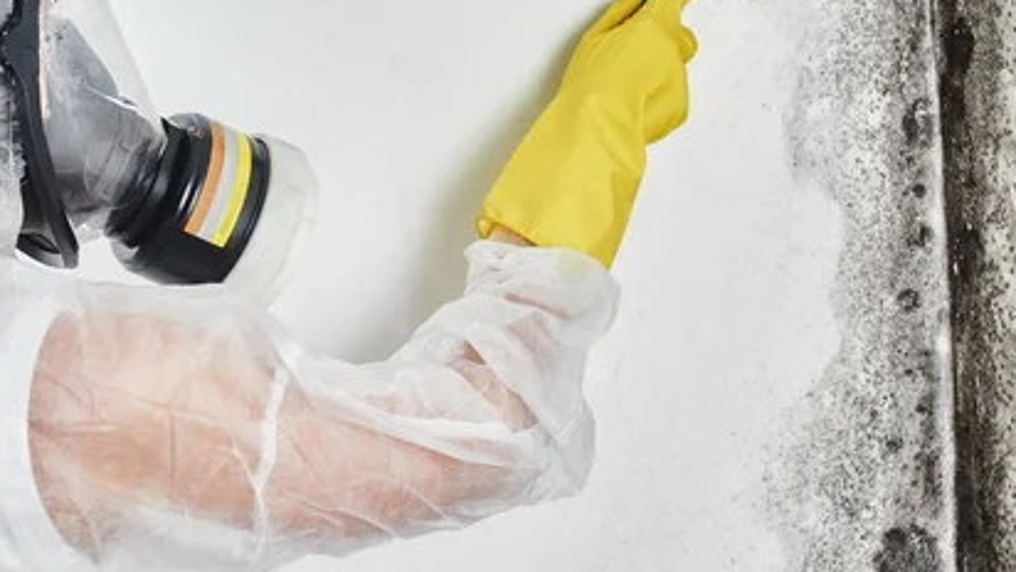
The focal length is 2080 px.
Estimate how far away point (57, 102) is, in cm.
119.2
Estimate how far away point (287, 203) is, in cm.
129.2
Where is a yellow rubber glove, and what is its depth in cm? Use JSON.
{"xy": [602, 124], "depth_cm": 136.4}
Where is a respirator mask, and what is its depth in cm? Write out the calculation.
Location: (131, 146)
Opposite edges: (13, 8), (265, 299)
Size in pixels = √((265 − 13)² + (299 − 8)²) = 385 px
Real size ≈ 22.9 cm
Depth = focal length × real size / size in pixels = 2080 × 22.9 / 385 = 123.7 cm
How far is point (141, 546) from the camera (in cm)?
115.8
